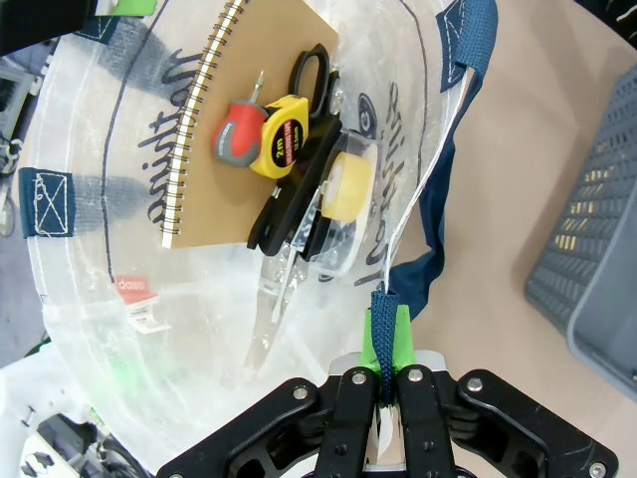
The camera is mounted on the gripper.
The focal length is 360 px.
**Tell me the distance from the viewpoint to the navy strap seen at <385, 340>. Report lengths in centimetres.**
approximately 12.1 cm

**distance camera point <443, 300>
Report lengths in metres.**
approximately 0.333 m

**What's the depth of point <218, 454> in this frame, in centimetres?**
approximately 8.0 cm

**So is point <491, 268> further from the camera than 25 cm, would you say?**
yes

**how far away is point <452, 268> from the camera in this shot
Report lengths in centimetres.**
approximately 33.0 cm

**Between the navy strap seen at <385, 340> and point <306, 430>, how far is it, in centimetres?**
approximately 4.2 cm

